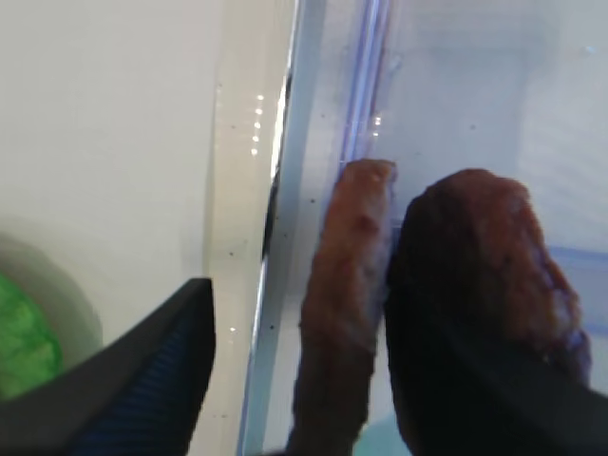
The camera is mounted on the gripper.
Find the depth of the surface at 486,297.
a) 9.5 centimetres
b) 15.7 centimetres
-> a
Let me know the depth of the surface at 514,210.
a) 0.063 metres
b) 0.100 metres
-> b
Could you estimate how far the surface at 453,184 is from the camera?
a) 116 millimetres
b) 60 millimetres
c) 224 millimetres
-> a
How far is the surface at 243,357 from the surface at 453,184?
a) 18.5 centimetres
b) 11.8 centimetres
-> b
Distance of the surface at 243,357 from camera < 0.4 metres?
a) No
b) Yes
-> b
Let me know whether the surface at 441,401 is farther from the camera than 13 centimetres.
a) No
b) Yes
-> a
